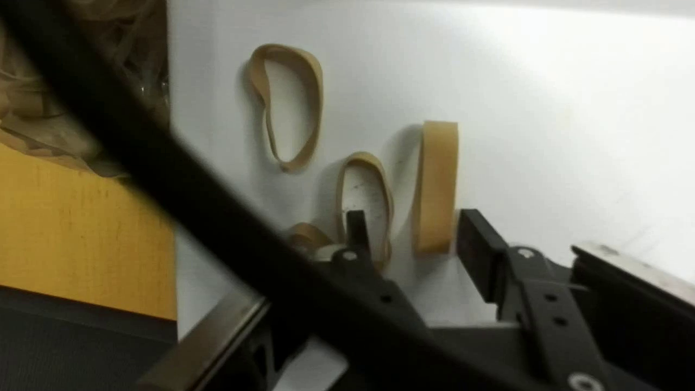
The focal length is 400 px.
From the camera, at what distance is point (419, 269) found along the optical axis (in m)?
0.18

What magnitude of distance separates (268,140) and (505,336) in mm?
122

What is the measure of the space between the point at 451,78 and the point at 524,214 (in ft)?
0.21

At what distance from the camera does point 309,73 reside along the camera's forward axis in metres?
0.16

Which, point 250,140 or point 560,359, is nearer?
point 560,359

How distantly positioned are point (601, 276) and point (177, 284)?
7.09 inches

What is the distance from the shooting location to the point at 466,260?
0.529 feet

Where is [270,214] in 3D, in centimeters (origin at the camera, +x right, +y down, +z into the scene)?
(-3.6, 0.8, 18.4)

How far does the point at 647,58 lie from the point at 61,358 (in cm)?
55.5

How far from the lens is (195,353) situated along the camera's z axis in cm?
8.5

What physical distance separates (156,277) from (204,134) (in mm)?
273

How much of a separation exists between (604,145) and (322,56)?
0.12m

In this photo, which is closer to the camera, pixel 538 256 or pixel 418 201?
pixel 538 256

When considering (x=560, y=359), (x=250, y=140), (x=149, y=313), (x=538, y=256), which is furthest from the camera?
(x=149, y=313)

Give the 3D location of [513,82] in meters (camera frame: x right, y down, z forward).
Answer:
(0.063, -0.044, 0.153)

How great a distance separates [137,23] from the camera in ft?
0.60

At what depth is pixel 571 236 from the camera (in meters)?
0.17

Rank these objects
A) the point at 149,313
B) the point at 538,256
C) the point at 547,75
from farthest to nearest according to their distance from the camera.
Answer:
the point at 149,313
the point at 547,75
the point at 538,256

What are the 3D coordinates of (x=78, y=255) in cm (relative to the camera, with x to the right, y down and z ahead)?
(-27.0, 5.8, 39.9)

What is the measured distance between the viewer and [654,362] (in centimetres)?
11.2

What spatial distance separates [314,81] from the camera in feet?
0.53

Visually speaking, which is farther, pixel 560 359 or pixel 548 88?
pixel 548 88

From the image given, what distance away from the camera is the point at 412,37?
0.503ft
